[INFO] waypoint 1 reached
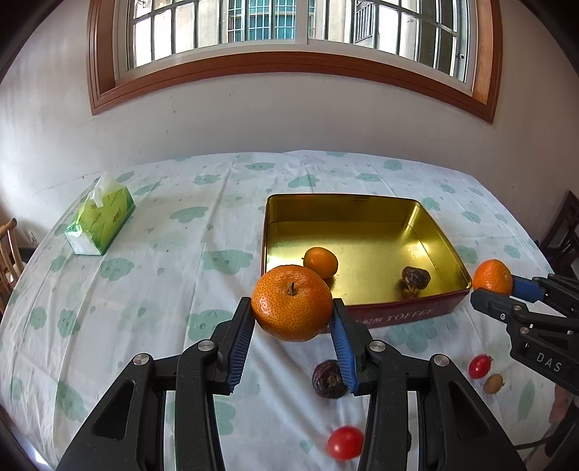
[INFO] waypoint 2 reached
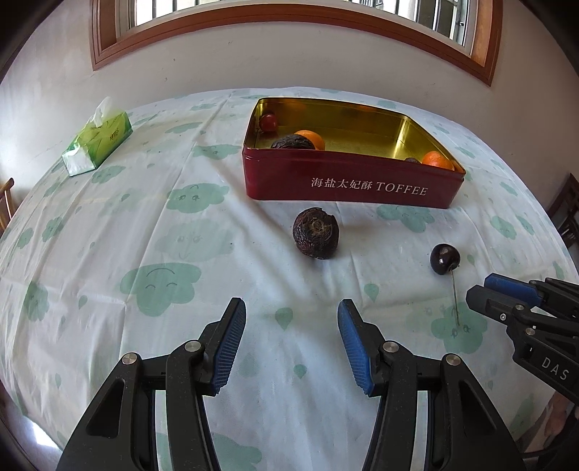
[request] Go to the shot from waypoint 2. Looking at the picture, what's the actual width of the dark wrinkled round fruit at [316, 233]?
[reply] 33 millimetres
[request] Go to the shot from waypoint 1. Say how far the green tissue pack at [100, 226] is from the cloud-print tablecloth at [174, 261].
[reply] 160 millimetres
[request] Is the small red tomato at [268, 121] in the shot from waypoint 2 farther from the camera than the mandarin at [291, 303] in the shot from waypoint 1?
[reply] Yes
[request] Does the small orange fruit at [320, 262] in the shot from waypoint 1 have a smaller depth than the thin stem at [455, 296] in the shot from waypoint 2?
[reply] No
